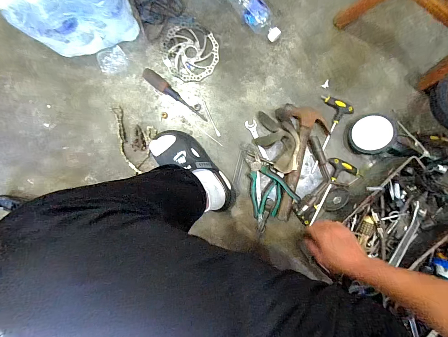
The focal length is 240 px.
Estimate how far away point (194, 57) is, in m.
0.661
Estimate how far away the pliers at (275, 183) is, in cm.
66.9
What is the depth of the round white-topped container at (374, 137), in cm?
63.3
